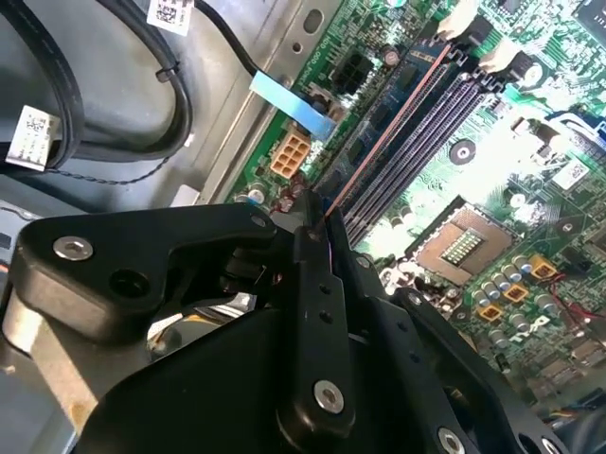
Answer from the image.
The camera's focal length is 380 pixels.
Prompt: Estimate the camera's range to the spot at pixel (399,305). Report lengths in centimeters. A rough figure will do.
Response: The depth is 11 centimeters.

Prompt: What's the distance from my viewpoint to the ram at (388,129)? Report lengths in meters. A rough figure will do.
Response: Depth: 0.15 meters.

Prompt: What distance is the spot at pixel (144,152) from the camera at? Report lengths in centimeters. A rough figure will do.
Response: Roughly 17 centimeters.

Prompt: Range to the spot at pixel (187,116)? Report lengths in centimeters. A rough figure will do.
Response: 17 centimeters from the camera.

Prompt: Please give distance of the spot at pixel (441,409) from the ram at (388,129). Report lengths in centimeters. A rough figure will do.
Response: It's about 11 centimeters.

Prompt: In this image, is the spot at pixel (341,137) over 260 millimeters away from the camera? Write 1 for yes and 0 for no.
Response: 0

